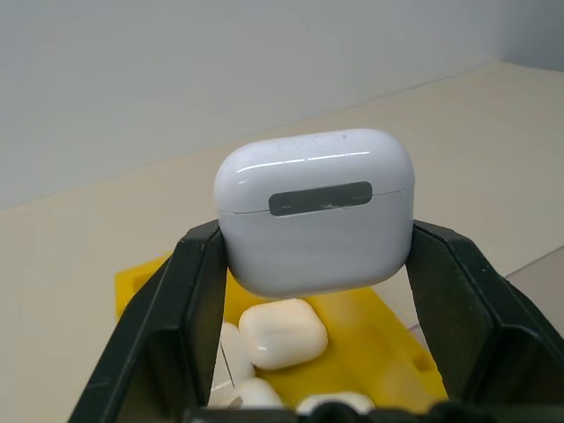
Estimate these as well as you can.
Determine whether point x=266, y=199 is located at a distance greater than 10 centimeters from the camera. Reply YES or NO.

NO.

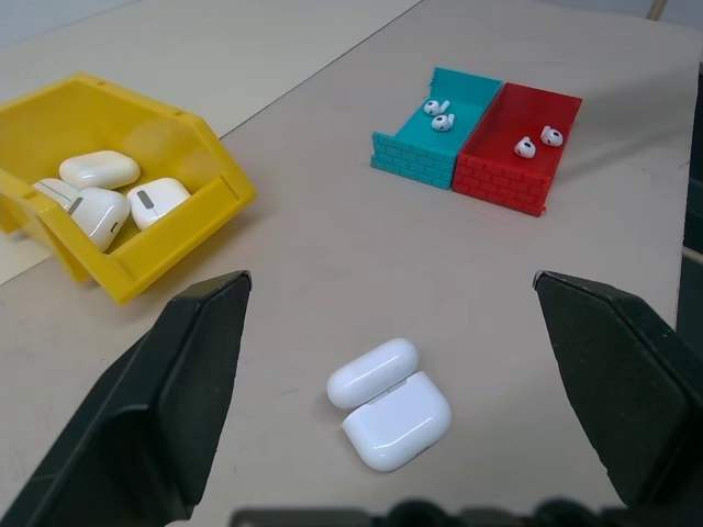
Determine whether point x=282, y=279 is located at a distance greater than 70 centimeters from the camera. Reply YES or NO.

NO.

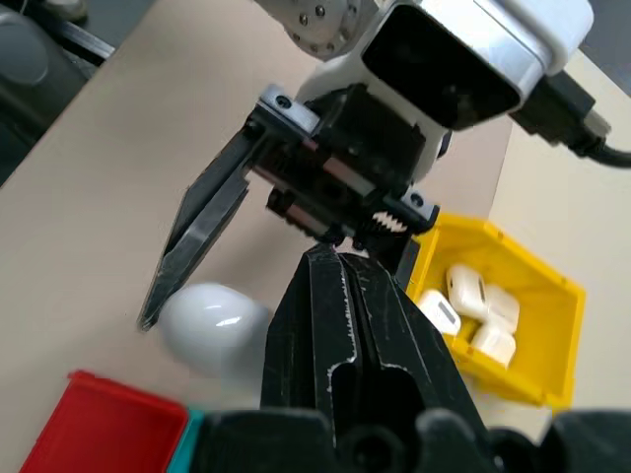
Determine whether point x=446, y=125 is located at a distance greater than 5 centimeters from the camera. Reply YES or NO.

YES.

